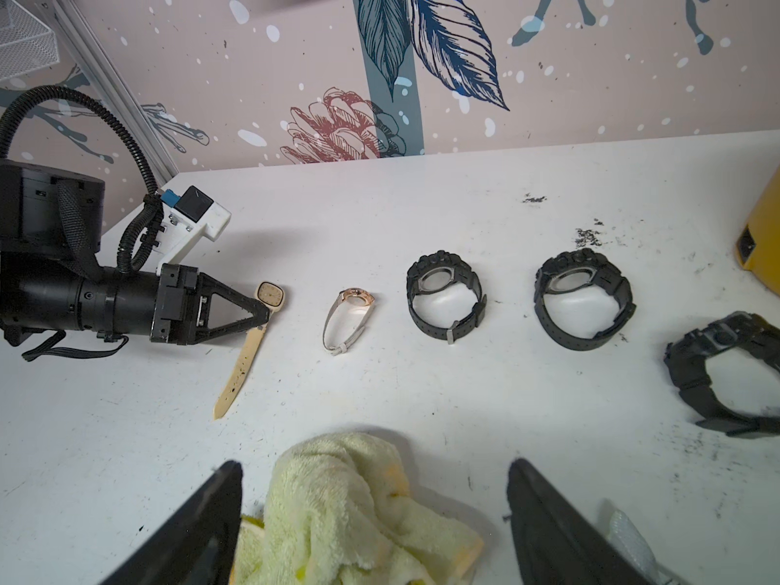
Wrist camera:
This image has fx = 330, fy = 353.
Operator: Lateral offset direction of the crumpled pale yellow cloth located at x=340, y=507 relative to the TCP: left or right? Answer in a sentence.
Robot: With respect to the fingers, the crumpled pale yellow cloth located at x=340, y=507 is located on the left.
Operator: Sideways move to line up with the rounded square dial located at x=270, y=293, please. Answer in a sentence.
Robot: Laterally, the rounded square dial located at x=270, y=293 lies away from the gripper tips by 12.4cm left.
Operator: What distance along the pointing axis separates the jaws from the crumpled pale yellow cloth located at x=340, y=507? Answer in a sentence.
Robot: Looking down the gripper's axis, the fingertips are behind the crumpled pale yellow cloth located at x=340, y=507 by 3.9cm.
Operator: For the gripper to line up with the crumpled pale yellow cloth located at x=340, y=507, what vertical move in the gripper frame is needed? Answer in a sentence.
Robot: Aligning the fingers with the crumpled pale yellow cloth located at x=340, y=507, as seen in the wrist camera, takes a vertical move of 7.7cm down.
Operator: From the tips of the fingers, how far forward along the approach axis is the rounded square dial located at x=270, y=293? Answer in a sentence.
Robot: Looking down the gripper's axis, the fingertips are behind the rounded square dial located at x=270, y=293 by 27.4cm.
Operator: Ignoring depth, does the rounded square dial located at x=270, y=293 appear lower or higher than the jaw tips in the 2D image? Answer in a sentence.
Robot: In the 2D image, the rounded square dial located at x=270, y=293 appears higher than the jaw tips.
